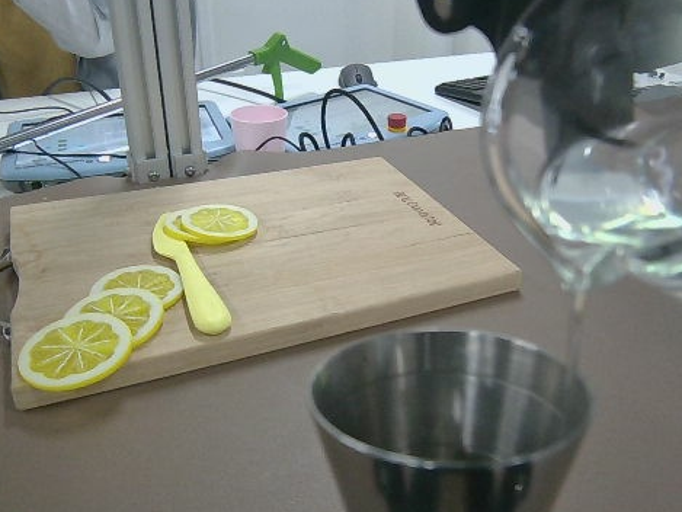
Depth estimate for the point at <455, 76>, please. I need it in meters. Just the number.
1.389
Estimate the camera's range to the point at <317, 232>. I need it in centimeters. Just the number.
52.6
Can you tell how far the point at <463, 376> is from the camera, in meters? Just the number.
0.133
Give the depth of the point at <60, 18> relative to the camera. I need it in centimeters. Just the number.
109.0
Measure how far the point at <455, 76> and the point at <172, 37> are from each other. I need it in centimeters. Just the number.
90.9
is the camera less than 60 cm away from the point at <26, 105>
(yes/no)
No.
